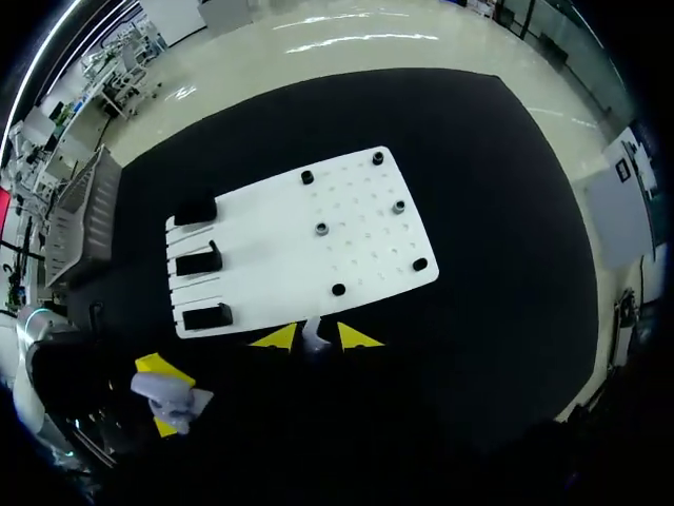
Can you estimate how far the spot at pixel [487, 182] is from the spot at pixel [142, 207]?
A) 12.3 in B) 19.6 in C) 31.3 in
B

Can you estimate how far the spot at pixel [209, 139] is from the spot at pixel [217, 167]?
A) 2.6 in B) 5.4 in
A

Can you estimate how far the spot at pixel [286, 157] is from the spot at pixel [355, 254]?
A) 0.6 in B) 5.6 in C) 1.2 in D) 2.6 in
B

How far back from the lens is the spot at pixel [286, 157]?
A) 23.8 in B) 6.3 in C) 9.8 in D) 15.3 in
C

I need to know if the spot at pixel [217, 167] is closer than 6 in to the camera.
A) Yes B) No
B

Less than 4 in from the camera: is that where the spot at pixel [355, 254] is?
A) Yes B) No
B

Looking at this photo, what's the depth of the spot at pixel [209, 139]?
A) 10.9 in B) 5.4 in
A

